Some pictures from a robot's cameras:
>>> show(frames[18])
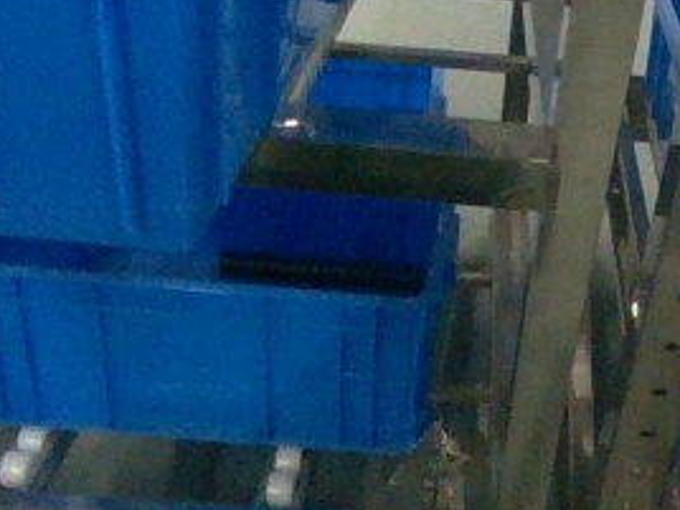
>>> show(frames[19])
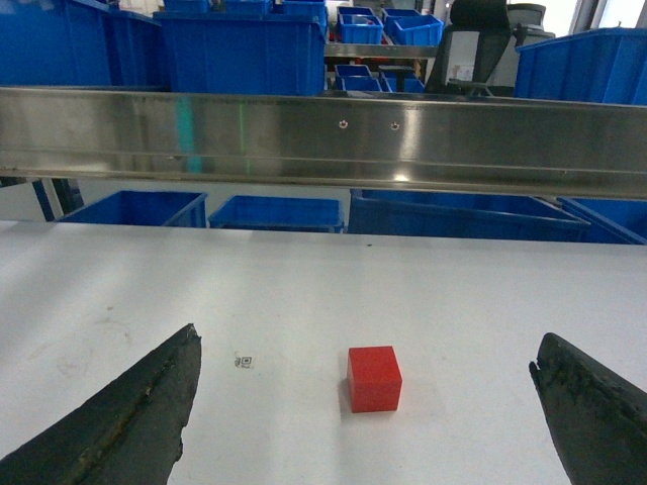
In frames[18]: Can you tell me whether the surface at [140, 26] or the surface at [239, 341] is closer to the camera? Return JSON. {"result": "surface at [140, 26]"}
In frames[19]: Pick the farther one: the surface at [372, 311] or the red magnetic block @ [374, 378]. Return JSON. {"result": "surface at [372, 311]"}
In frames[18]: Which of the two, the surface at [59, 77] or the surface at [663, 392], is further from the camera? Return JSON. {"result": "surface at [663, 392]"}
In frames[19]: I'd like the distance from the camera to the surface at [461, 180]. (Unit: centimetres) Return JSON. {"result_cm": 48.3}
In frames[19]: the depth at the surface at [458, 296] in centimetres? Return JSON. {"result_cm": 44.3}
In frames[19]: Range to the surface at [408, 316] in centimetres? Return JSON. {"result_cm": 41.1}
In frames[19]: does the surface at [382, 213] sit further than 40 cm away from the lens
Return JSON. {"result": true}
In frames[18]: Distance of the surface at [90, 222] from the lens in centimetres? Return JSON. {"result_cm": 46.2}
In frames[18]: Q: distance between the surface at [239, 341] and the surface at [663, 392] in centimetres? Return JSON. {"result_cm": 35.5}
